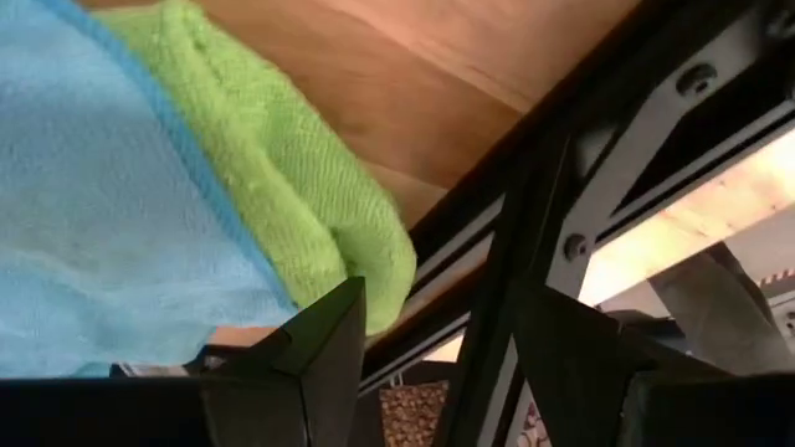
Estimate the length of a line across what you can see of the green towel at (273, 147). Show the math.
Real span ≈ 3.1 cm
Endpoints: (223, 182), (319, 116)
Apparent span = √((319 − 223)² + (182 − 116)²) = 116 px
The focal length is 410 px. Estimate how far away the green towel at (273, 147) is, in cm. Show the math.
Distance = focal length × real span ÷ apparent span = 410 × 3.1 ÷ 116 = 11.0 cm
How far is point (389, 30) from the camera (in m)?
0.113
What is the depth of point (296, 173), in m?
0.111
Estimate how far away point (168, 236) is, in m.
0.112
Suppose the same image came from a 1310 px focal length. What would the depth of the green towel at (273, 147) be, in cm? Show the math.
Distance = focal length × real span ÷ apparent span = 1310 × 3.1 ÷ 116 = 35.0 cm
